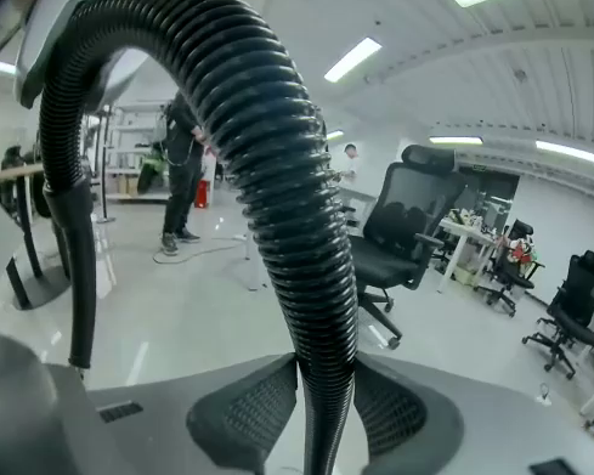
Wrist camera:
### Which is farther away in this picture, point (x=474, y=365) or point (x=400, y=287)?
point (x=400, y=287)

### Camera distance of point (x=396, y=290)?
1.49m

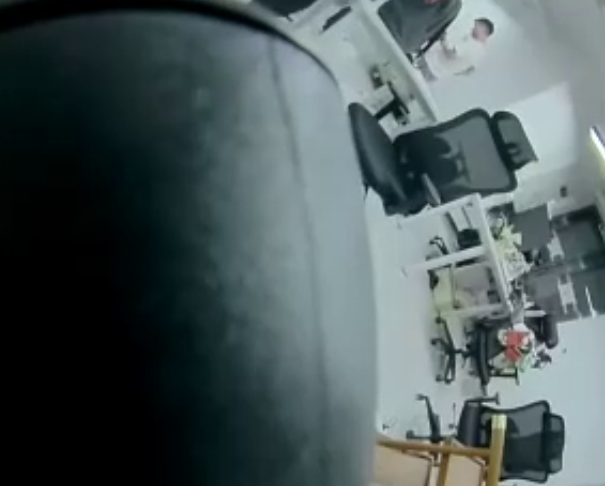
### Which is farther away in this picture, point (x=383, y=159) or point (x=450, y=339)?
point (x=450, y=339)

### Camera distance of point (x=411, y=380)?
2.53m

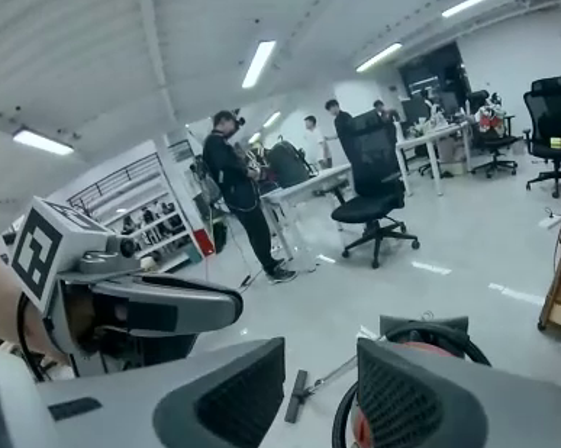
### Which is farther away in this picture, point (x=400, y=192) or point (x=390, y=289)?
point (x=400, y=192)

### Camera distance of point (x=225, y=36)?
2.50m

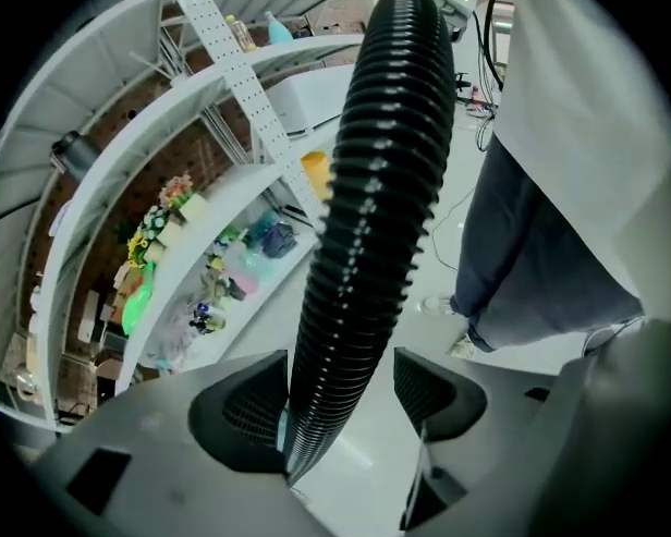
### Which is farther away in this picture, point (x=241, y=175) or point (x=228, y=220)?
point (x=241, y=175)

### Camera distance of point (x=207, y=305)?
0.72m

